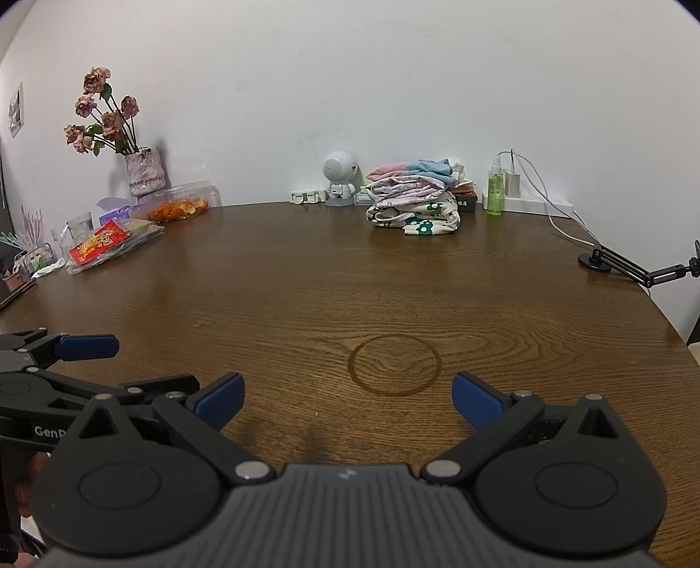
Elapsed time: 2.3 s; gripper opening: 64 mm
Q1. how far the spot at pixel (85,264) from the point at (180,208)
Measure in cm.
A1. 34.9

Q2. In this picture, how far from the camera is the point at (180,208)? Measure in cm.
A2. 83.5

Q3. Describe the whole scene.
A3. A dark brown wooden table stands against a plain white wall, with most of its surface clear. Flowers in a vase and some packages sit at the left, folded fabric and a green bottle are near the back, and a black jointed arm is at the right. Black gripper parts with blue pads fill the foreground.

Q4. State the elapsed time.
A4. 2.3 s

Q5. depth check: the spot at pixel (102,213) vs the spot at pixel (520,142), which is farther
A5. spot at pixel (102,213)

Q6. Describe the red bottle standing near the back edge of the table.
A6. The bottle near the back edge of the table is green, not red.

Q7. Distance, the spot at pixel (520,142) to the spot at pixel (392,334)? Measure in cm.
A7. 60.4

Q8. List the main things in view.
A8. Wooden table, flowers in a vase, folded fabric, green bottle, black lamp arm, snack packages, gripper

